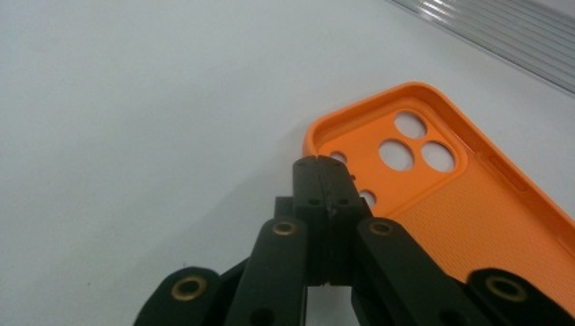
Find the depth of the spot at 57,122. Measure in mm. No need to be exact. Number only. 123
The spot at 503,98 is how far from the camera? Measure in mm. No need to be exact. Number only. 165
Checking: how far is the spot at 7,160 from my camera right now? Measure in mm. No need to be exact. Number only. 112
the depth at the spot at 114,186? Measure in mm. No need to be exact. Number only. 111
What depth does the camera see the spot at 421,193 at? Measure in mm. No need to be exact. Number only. 116
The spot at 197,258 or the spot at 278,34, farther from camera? spot at 278,34
